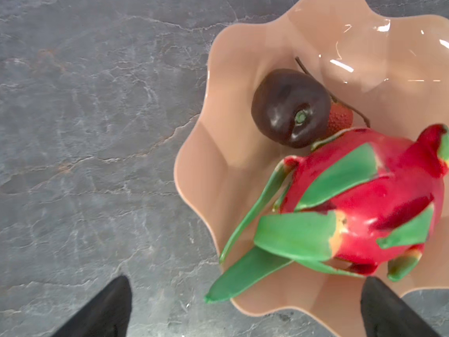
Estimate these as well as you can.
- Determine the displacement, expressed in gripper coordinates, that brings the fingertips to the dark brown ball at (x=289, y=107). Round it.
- Right: 3 cm; up: 2 cm; forward: 12 cm
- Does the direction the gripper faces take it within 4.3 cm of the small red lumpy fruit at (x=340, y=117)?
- No
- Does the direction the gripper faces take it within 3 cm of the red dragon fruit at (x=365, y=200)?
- No
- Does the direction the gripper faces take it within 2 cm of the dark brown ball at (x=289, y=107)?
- No
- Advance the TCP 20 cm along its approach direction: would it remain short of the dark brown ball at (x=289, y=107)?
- No
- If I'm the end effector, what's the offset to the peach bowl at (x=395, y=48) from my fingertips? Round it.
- Right: 13 cm; up: 5 cm; forward: 17 cm
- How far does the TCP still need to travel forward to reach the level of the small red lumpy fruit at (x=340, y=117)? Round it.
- Roughly 15 cm
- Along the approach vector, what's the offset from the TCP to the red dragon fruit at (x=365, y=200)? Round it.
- Roughly 7 cm
